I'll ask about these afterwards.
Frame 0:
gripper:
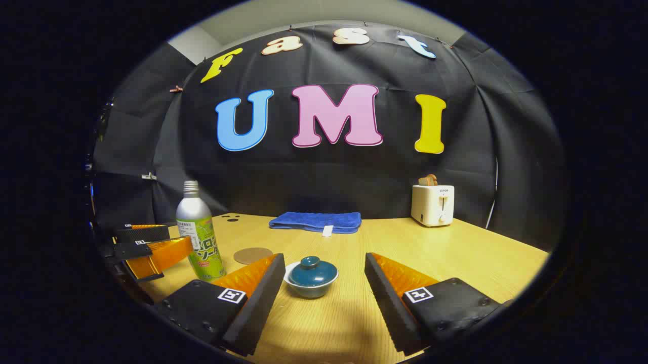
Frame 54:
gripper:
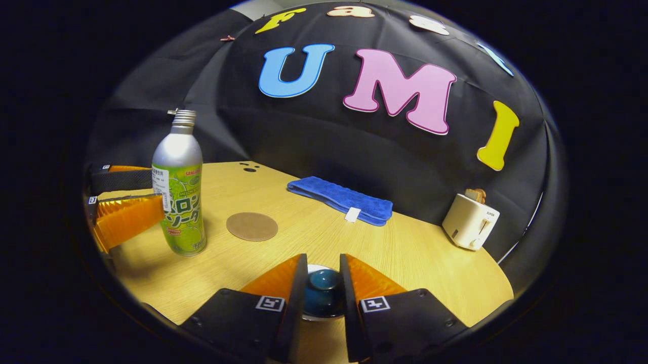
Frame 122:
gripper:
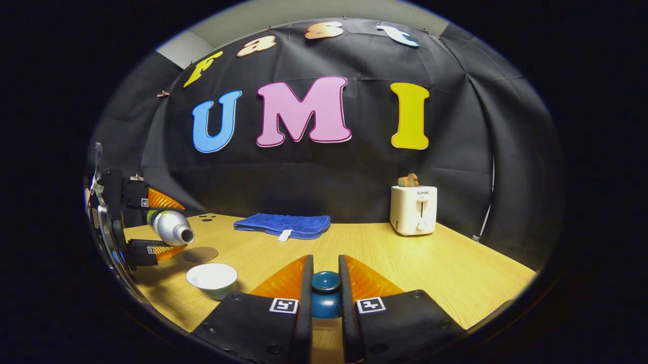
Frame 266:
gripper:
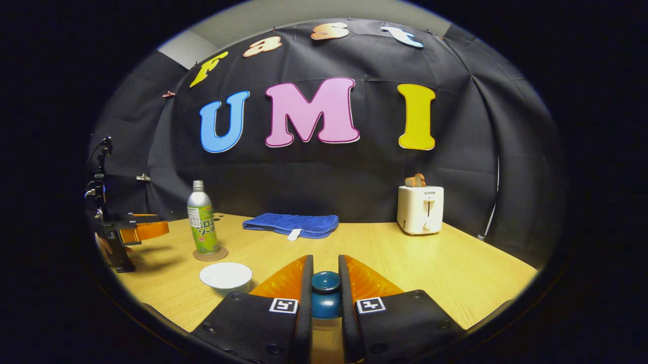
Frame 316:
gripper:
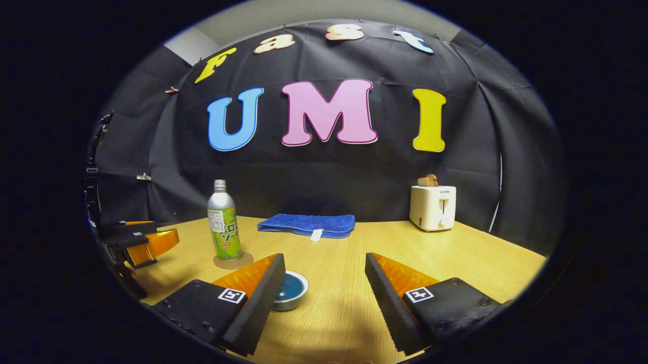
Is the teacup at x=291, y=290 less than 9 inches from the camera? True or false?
True

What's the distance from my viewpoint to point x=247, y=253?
Along the camera's viewing axis, point x=247, y=253 is 13.6 inches out.

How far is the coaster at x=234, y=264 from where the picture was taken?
The z-distance from the camera to the coaster at x=234, y=264 is 10.5 inches.

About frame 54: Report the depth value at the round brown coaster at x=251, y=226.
The distance between the lens and the round brown coaster at x=251, y=226 is 10.7 inches.

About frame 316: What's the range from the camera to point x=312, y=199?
The camera sees point x=312, y=199 at a depth of 26.7 inches.

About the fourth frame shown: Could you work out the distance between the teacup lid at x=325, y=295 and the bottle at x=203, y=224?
The distance separating the teacup lid at x=325, y=295 and the bottle at x=203, y=224 is roughly 13.3 inches.

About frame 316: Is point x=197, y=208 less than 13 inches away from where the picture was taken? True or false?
False

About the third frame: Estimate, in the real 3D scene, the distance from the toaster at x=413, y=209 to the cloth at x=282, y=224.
The cloth at x=282, y=224 lies at a distance from the toaster at x=413, y=209 of about 17.9 inches.

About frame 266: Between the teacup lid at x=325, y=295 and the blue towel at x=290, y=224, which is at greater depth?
Of the two, the teacup lid at x=325, y=295 and the blue towel at x=290, y=224, the farther is the blue towel.

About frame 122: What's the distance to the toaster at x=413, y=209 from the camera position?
The distance from the camera to the toaster at x=413, y=209 is 15.9 inches.

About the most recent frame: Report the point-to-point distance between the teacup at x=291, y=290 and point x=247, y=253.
The distance of the teacup at x=291, y=290 from point x=247, y=253 is about 10.1 inches.

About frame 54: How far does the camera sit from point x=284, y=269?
The depth of point x=284, y=269 is 4.3 inches.

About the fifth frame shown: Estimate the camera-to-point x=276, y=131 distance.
The camera sees point x=276, y=131 at a depth of 24.3 inches.

